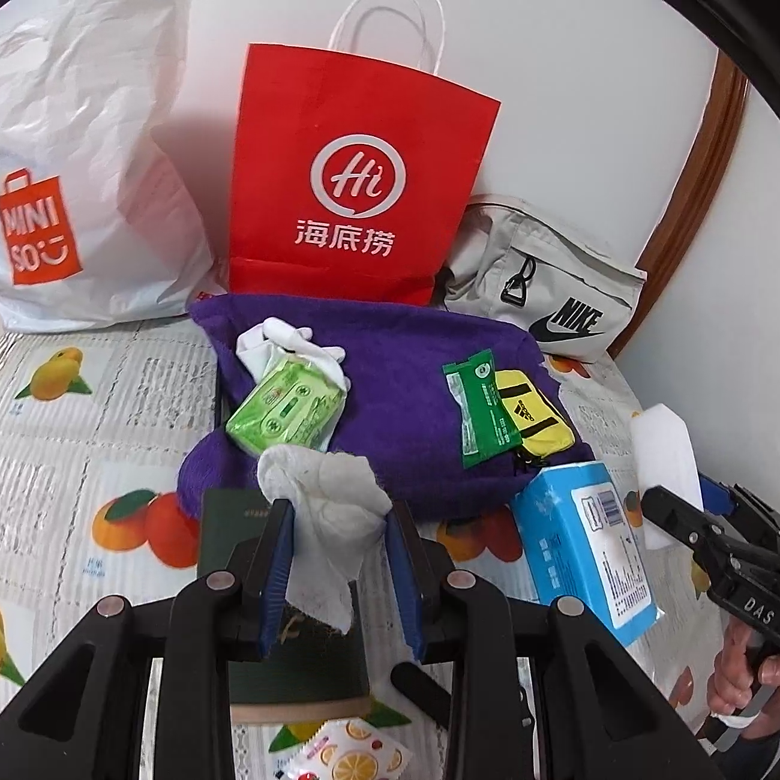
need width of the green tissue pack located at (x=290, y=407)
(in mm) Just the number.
74
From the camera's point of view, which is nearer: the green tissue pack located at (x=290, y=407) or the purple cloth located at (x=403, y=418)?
green tissue pack
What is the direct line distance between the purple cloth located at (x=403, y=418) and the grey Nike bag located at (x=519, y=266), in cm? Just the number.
24.6
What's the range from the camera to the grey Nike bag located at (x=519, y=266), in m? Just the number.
0.373
